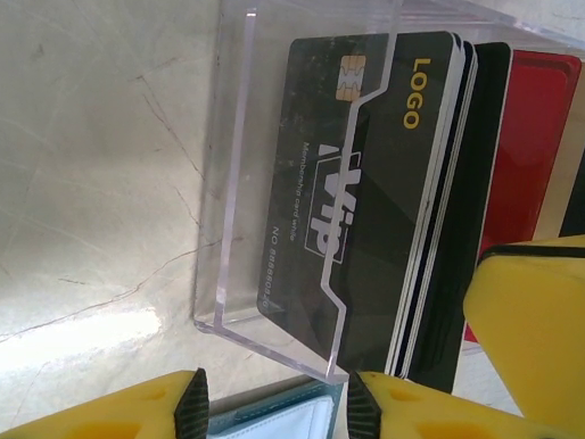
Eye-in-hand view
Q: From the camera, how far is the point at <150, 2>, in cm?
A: roughly 11.0 centimeters
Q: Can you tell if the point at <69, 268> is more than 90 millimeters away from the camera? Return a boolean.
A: true
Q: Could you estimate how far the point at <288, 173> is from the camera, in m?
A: roughly 0.141 meters
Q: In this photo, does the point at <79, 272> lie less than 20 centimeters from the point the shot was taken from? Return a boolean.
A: true
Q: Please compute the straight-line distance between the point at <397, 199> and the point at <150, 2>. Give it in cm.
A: roughly 7.8 centimeters
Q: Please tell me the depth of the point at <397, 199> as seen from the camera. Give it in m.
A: roughly 0.107 meters
